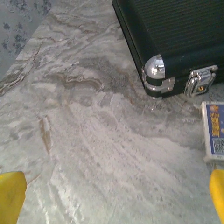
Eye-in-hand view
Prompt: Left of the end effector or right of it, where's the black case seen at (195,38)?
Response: Right

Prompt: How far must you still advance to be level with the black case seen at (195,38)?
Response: 116 millimetres

